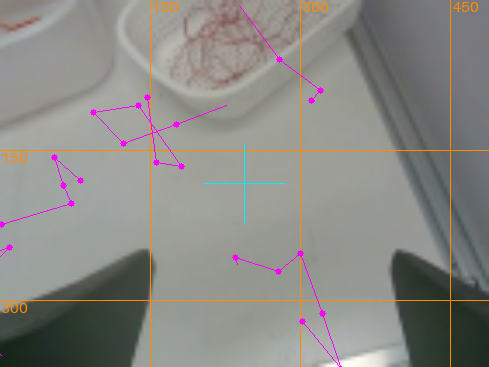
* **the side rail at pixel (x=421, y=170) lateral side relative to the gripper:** right
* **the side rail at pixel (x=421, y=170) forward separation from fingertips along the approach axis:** 29.9 cm
